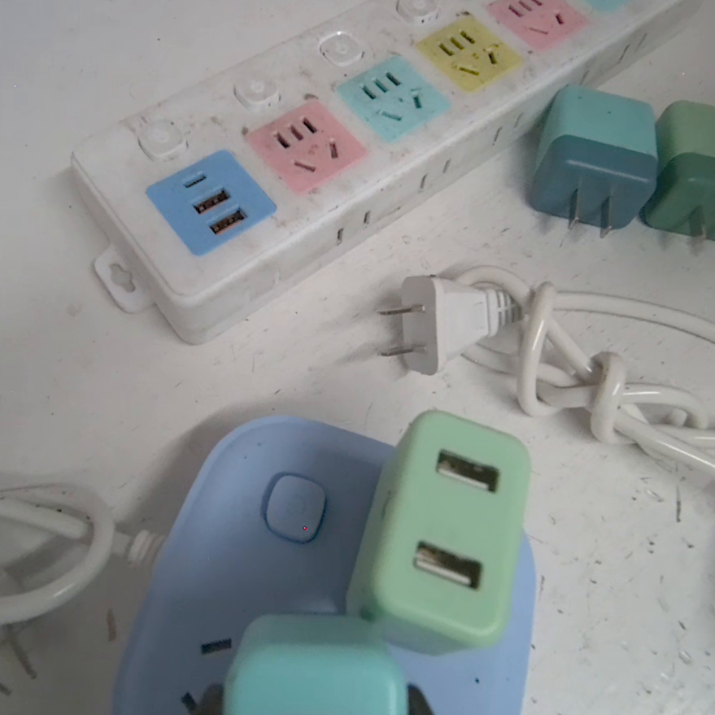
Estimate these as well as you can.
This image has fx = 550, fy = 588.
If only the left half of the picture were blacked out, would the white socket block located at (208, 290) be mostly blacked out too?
Yes
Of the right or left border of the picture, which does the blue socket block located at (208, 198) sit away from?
Right
